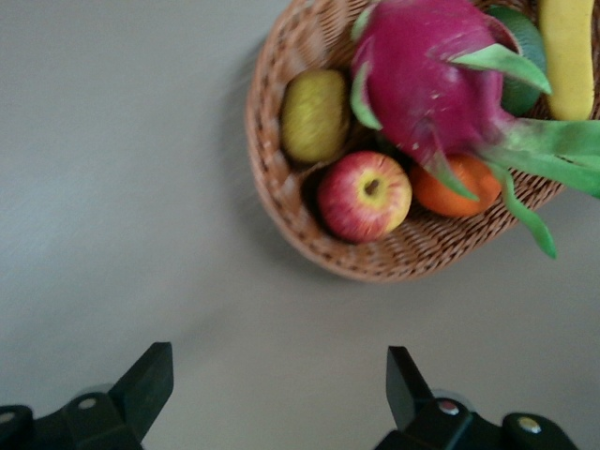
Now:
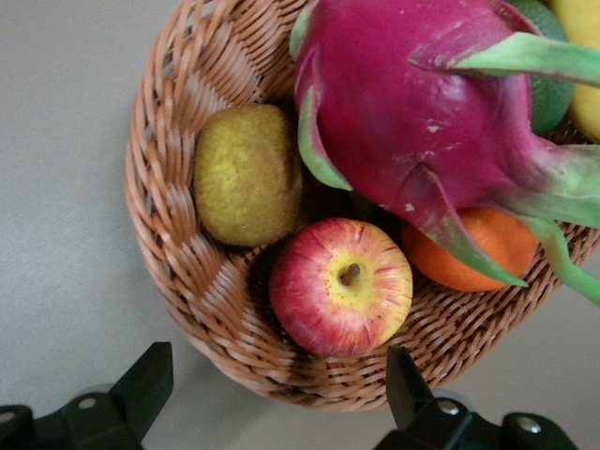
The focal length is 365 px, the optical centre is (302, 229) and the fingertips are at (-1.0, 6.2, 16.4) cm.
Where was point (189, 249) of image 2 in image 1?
[275, 157]
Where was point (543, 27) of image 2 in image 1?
[525, 39]
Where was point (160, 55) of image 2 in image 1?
[277, 30]
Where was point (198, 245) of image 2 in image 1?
[278, 156]
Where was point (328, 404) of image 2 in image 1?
[345, 269]
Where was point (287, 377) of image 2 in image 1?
[322, 246]
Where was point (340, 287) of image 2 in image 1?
[365, 193]
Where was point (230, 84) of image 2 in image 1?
[310, 54]
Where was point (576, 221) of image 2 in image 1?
[517, 168]
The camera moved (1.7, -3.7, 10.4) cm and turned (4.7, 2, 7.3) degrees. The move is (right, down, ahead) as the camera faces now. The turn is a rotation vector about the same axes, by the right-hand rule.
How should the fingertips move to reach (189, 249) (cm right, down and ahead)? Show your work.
Match in image 1: (275, 157)
Lens distortion: small
Without the rotation = (275, 157) rotated by (-4.7, -2, -7.3) degrees = (256, 192)
Shift in x = 256 - 189 = 67 px
Pixels from centre = 256 - 302 = -46 px
Depth = (focal length * move right - pixels from centre * move ahead) / shift = (365 * 1.7 - (-46) * 10.4) / 67 = (620.5 - (-478.4)) / 67 = 1098.9 / 67 = 16.4 cm
Right of the camera = (x - centre x) * depth / focal length = (189 - 302) * 16.4 / 365 = -5.1 cm
Down from the camera = (y - centre y) * depth / focal length = (249 - 229) * 16.4 / 365 = 0.9 cm
Offset = (right, down, depth) - fingertips = (-5.1, 0.9, 16.4) - (-1.0, 6.2, 16.4) = (-4.1, -5.3, 0.0) cm
If I closed now, would that point be between the fingertips? no
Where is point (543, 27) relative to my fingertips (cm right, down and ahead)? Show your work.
Match in image 1: (525, 39)
Lens distortion: small
Without the rotation = (525, 39) rotated by (-4.7, -2, -7.3) degrees = (477, 55)
Shift in x = 477 - 543 = -66 px
Pixels from centre = 477 - 302 = 175 px
Depth = (focal length * move right - pixels from centre * move ahead) / shift = (365 * 1.7 - 175 * 10.4) / (-66) = (620.5 - 1820) / (-66) = -1199.5 / (-66) = 18.2 cm
Right of the camera ≈ 12.1 cm
Down from the camera ≈ -10.2 cm
Offset = (right, down, depth) - fingertips = (12.1, -10.2, 18.2) - (-1.0, 6.2, 16.4) = (13.1, -16.4, 1.8) cm
If I closed now, would that point be between the fingertips? no
